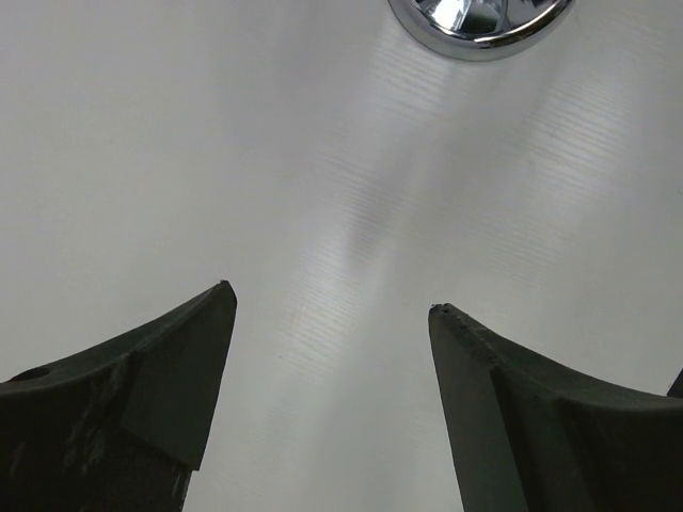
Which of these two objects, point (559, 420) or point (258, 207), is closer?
point (559, 420)

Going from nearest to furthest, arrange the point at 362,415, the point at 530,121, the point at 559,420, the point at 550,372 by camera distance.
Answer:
the point at 559,420 → the point at 550,372 → the point at 530,121 → the point at 362,415

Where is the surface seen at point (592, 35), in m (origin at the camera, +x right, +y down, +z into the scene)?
(0.181, -0.165, 0.301)

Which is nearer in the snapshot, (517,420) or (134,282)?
(517,420)

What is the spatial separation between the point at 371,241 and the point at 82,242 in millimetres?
260

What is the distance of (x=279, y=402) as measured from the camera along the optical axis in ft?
1.209

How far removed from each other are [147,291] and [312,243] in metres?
0.156

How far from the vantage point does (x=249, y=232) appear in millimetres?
352

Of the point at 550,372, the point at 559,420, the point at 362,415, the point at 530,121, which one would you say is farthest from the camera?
the point at 362,415

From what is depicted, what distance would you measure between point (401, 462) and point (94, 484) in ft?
1.094

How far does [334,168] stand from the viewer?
0.337 metres

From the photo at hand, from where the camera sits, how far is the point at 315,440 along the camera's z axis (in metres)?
0.369

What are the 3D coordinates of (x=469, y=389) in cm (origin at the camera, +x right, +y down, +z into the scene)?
(3.1, 3.2, 10.5)

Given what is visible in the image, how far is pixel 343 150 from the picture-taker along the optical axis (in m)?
0.334

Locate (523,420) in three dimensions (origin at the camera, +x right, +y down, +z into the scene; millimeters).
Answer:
(32, 29, 75)

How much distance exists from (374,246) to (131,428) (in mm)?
271

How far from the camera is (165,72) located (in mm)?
344

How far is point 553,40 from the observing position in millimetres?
305

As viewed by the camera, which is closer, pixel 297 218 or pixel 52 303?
pixel 297 218

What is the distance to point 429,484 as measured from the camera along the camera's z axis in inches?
14.21

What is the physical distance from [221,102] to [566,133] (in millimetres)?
272

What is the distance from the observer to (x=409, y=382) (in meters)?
0.352

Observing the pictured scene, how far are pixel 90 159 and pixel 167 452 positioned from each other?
348 mm
